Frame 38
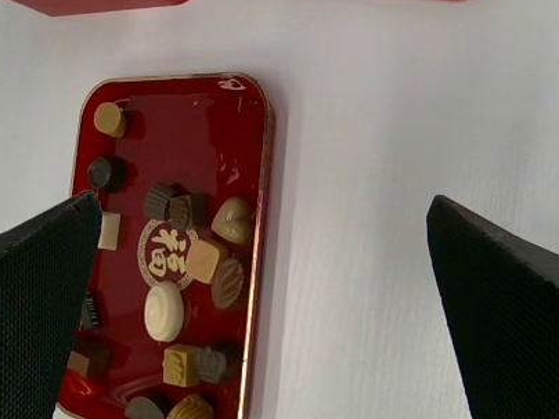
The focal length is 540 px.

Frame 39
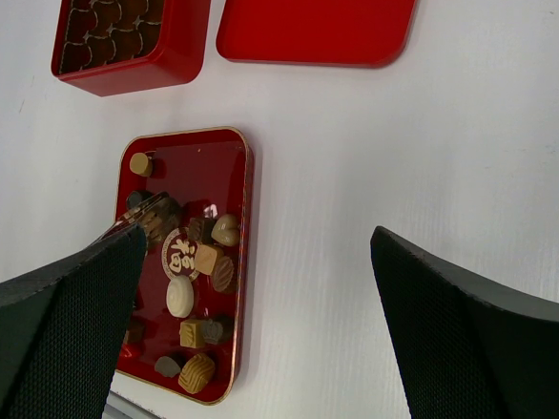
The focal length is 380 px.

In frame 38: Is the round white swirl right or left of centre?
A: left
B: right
A

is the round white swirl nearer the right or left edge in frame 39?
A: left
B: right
A

